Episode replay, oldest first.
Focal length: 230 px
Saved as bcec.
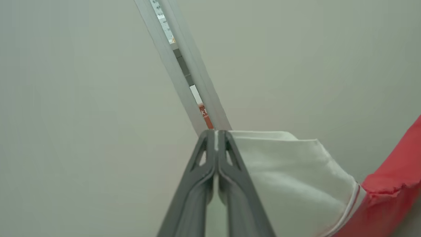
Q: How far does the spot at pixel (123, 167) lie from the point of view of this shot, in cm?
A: 46.0 cm
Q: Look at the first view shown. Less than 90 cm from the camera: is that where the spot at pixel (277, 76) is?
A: Yes
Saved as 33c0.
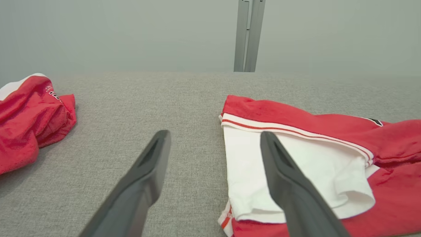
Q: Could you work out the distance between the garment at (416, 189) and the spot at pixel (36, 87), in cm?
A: 48.4 cm
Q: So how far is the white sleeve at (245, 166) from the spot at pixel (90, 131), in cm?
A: 20.9 cm
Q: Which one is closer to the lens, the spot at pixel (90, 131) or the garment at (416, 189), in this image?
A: The garment at (416, 189)
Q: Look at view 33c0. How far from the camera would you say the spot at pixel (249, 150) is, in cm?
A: 24.5 cm
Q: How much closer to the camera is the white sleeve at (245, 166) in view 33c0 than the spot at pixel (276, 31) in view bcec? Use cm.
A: 37.0 cm
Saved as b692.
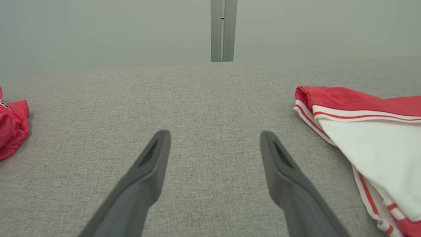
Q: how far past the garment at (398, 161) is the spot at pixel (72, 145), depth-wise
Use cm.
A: 4.1 cm
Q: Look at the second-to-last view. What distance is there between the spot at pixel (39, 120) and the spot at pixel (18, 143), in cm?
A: 3.3 cm
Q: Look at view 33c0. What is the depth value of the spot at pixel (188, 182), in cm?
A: 22.8 cm
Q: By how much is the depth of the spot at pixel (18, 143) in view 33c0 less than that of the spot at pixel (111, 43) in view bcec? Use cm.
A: 23.5 cm
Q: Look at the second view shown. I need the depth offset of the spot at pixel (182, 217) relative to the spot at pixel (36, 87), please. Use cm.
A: -11.9 cm
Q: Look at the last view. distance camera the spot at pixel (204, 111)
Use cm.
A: 29.0 cm
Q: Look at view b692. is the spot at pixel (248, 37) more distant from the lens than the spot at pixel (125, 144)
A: Yes
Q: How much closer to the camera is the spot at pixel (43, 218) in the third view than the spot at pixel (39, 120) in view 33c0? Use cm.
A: 7.2 cm
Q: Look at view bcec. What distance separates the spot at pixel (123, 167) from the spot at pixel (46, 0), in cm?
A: 36.1 cm
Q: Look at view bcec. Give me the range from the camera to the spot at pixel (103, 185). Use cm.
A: 44.5 cm
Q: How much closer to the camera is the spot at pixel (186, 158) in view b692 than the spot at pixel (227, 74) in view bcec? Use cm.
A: 32.0 cm
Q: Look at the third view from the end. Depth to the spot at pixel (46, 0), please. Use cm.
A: 42.3 cm
